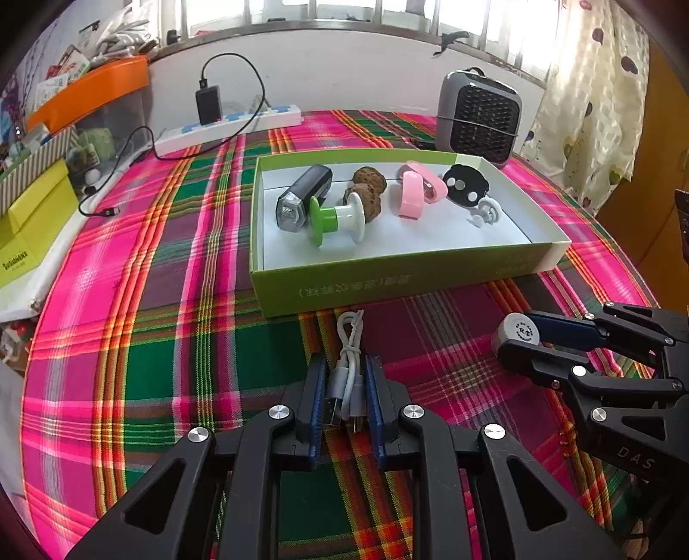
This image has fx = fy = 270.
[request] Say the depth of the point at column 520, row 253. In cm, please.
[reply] 14.7 centimeters
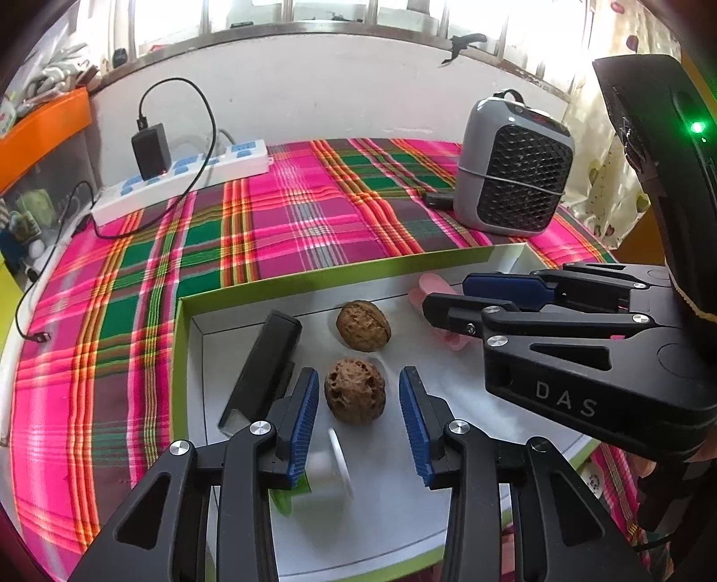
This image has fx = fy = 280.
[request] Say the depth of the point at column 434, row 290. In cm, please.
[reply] 15.5 centimeters
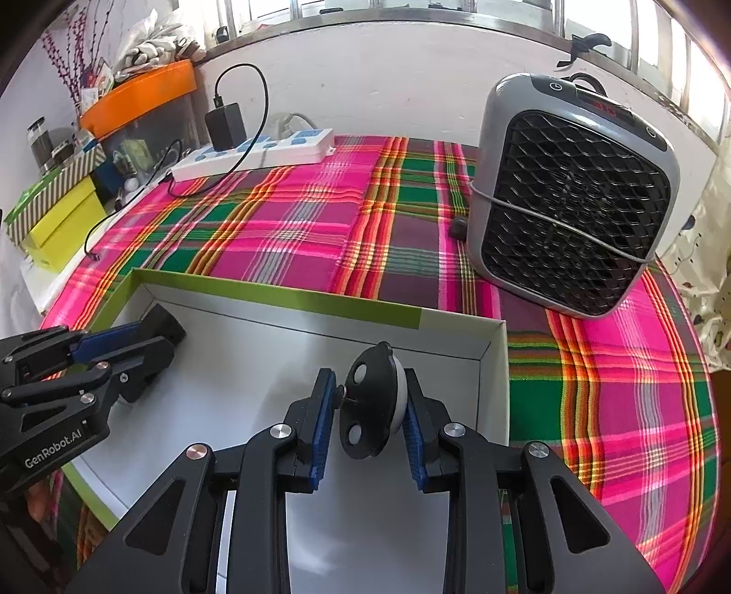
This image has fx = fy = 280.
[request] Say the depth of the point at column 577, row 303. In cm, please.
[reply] 12.9 centimeters
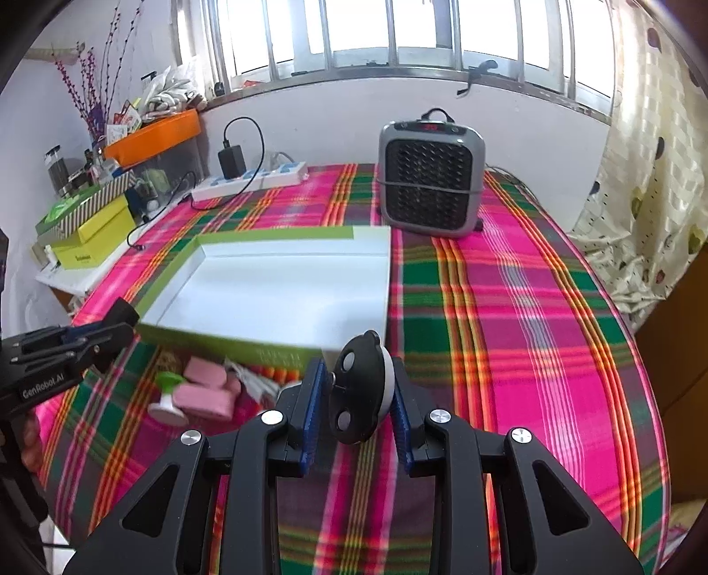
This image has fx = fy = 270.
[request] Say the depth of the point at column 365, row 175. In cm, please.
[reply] 48.0 centimeters
